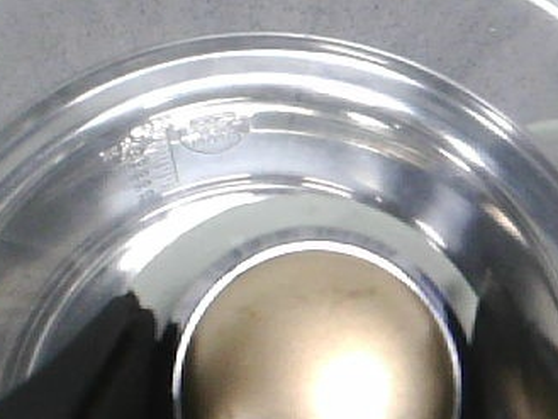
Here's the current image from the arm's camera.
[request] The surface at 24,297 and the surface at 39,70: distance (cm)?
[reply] roughly 26.3 centimetres
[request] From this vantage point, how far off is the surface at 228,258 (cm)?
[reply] I'd estimate 12.0 centimetres.
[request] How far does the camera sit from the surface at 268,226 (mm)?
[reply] Somewhere near 126 millimetres.
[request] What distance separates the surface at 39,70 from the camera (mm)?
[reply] 443 millimetres.
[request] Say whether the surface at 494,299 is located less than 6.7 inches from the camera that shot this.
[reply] yep
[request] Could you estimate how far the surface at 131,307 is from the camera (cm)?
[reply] Looks like 11.2 centimetres.
